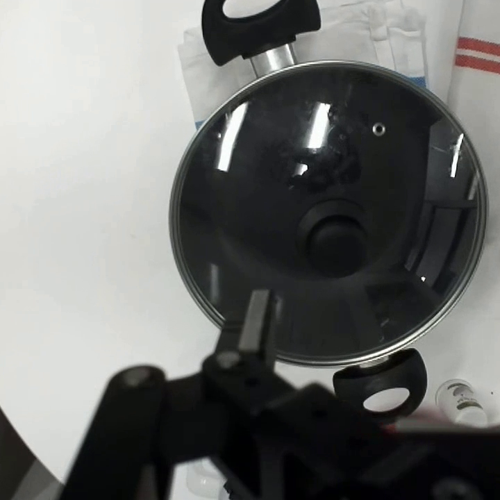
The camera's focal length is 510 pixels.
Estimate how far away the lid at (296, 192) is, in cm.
39.5
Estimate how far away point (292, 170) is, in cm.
38.5
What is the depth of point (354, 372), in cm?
46.0
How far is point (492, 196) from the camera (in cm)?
51.4
